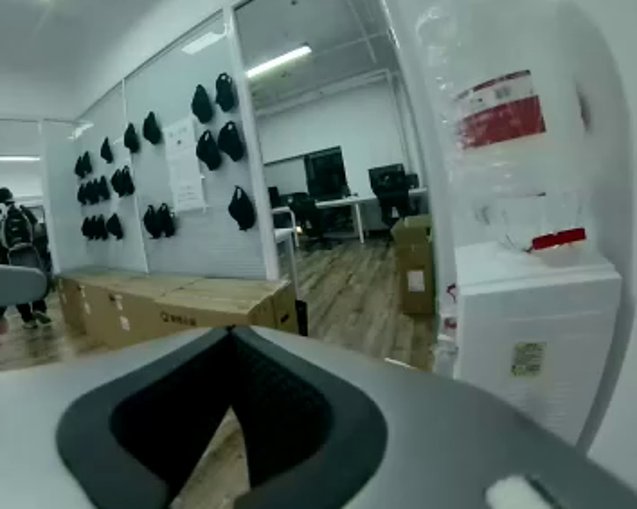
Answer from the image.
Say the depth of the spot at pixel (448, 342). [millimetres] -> That's 1004 millimetres.
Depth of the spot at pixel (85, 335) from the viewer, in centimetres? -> Maybe 197.7 centimetres.
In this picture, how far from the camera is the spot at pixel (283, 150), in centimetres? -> Its depth is about 502.3 centimetres.
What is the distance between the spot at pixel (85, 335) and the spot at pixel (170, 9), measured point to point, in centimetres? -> ~305.9 centimetres
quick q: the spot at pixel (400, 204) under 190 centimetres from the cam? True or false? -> False.
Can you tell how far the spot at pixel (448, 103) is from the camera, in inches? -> About 19.2 inches.
